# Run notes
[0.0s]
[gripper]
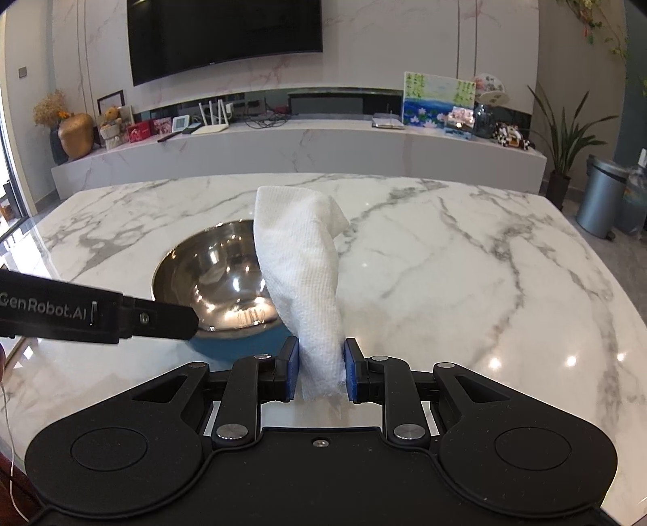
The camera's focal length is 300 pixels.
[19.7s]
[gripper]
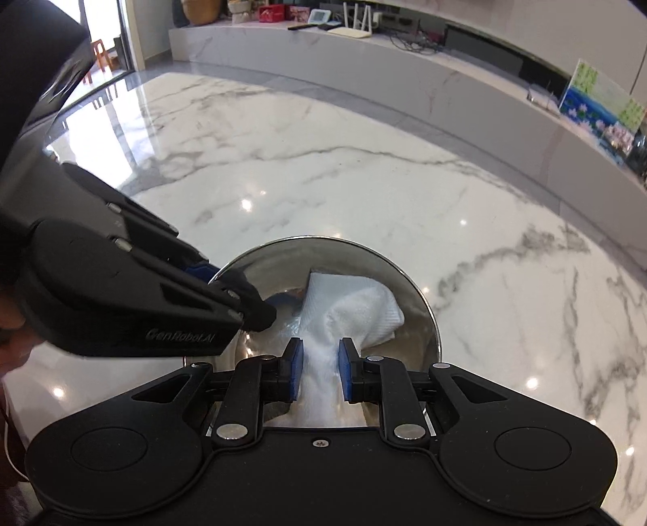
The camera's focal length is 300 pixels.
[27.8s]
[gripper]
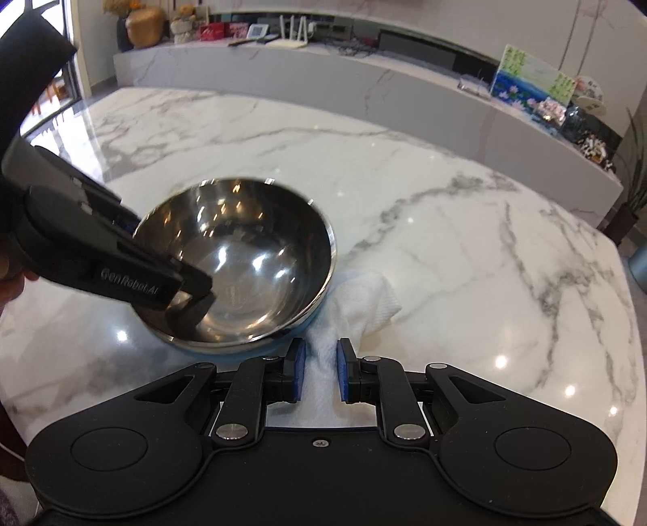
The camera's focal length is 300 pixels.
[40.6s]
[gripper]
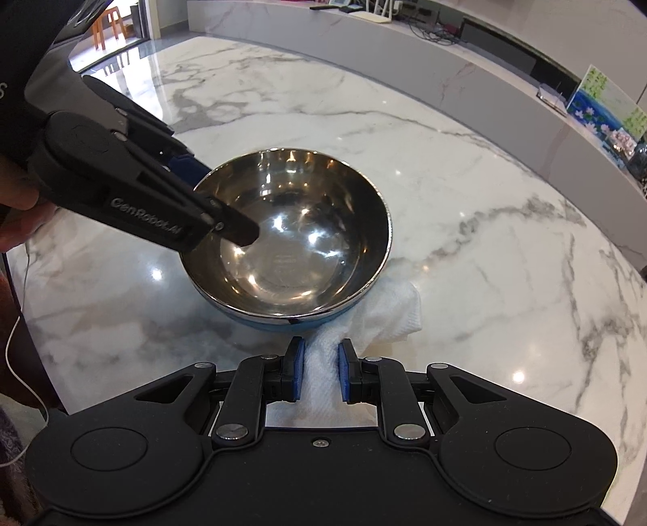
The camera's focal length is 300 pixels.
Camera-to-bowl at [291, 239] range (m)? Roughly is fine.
Roughly 0.19 meters.

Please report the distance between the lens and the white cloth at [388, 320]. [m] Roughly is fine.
Roughly 0.15 meters.

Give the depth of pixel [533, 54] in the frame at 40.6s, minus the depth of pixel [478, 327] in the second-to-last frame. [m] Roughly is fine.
0.65 meters.

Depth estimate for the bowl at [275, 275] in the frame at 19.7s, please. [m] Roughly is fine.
Roughly 0.16 meters.

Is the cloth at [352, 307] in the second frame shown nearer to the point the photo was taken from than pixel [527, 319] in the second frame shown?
Yes.

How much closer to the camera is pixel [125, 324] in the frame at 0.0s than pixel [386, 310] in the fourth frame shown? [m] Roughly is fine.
0.06 meters.

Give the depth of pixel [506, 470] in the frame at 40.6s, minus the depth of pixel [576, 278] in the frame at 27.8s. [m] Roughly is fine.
-0.24 meters.

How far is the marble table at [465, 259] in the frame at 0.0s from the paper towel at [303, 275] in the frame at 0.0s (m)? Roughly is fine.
Roughly 0.25 meters.

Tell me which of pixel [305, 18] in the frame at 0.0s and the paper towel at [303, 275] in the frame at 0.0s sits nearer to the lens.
The paper towel at [303, 275] in the frame at 0.0s.

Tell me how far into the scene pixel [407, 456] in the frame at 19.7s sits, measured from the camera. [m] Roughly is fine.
Roughly 0.05 meters.

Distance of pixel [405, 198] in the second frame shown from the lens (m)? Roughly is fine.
Roughly 0.30 meters.

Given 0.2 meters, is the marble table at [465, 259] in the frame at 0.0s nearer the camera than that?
No.

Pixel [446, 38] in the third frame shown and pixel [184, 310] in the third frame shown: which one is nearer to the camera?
Pixel [184, 310] in the third frame shown.

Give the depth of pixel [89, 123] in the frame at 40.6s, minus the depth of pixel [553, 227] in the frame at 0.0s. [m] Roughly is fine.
-0.30 meters.

